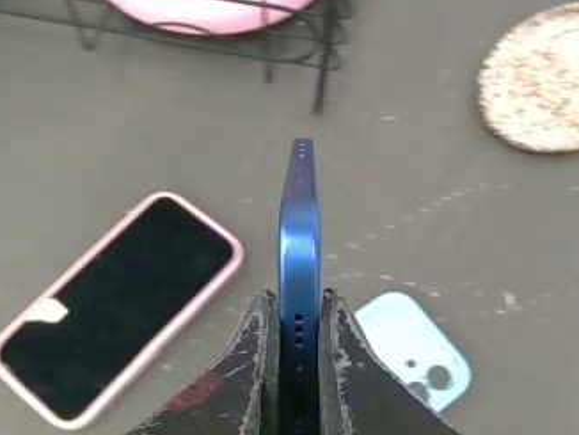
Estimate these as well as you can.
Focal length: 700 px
Cutting the photo along a vertical line between the pink-rimmed phone at x=107, y=316 and the blue phone at x=301, y=233, which half, right or left, would the blue phone at x=301, y=233 end up in?
Answer:
right
With a dark bar growing down from the image's top, would the pink-rimmed phone at x=107, y=316 stay uncovered longer than the blue phone at x=301, y=233?
Answer:
yes
Suppose the pink-rimmed phone at x=107, y=316 and the blue phone at x=301, y=233 switched positions. On which side of the blue phone at x=301, y=233 would the pink-rimmed phone at x=107, y=316 then be, left or right?
Answer:
right
If the camera fired its flash, would the blue phone at x=301, y=233 catch less of that light than the pink-rimmed phone at x=107, y=316?
Answer:
no
If you swept your eyes down from the top edge of the picture, which of the pink-rimmed phone at x=107, y=316 or the blue phone at x=301, y=233 would you come to first?
Answer:
the blue phone
If someone denied that the blue phone at x=301, y=233 is nearer the camera than the pink-rimmed phone at x=107, y=316, would they be right or wrong?
Answer:
wrong
